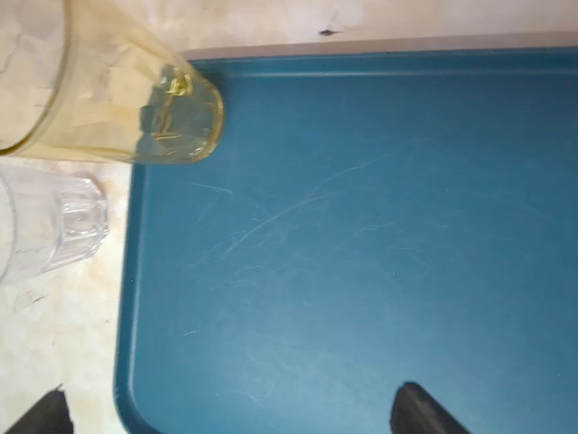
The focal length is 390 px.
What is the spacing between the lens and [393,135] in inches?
9.35

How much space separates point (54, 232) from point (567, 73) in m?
0.319

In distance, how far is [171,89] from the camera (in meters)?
0.211

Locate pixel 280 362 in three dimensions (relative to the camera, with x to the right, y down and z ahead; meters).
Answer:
(-0.008, 0.089, 0.265)

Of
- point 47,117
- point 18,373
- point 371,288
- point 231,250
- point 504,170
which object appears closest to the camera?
point 47,117

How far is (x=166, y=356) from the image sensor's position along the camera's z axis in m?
0.295

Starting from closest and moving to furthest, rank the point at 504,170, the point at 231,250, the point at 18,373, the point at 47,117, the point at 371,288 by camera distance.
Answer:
1. the point at 47,117
2. the point at 504,170
3. the point at 371,288
4. the point at 231,250
5. the point at 18,373

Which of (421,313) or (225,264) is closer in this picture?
(421,313)

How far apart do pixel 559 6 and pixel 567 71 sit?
0.033m

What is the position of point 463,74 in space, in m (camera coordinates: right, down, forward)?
(0.093, -0.074, 0.225)

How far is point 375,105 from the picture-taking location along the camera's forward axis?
240mm

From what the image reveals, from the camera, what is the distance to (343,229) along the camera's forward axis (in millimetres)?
248

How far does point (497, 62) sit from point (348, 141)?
0.276 feet

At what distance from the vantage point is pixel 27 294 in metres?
0.351

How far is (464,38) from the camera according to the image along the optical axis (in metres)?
0.228

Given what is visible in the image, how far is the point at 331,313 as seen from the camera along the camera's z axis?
0.253 metres

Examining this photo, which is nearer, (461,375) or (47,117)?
(47,117)

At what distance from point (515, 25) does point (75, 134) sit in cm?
23.0

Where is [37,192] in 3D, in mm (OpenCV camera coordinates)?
(-176, -16, 250)

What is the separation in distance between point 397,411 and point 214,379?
0.679ft

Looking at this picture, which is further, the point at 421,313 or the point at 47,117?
the point at 421,313

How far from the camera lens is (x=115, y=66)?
6.63 inches

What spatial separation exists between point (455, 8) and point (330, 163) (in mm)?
106
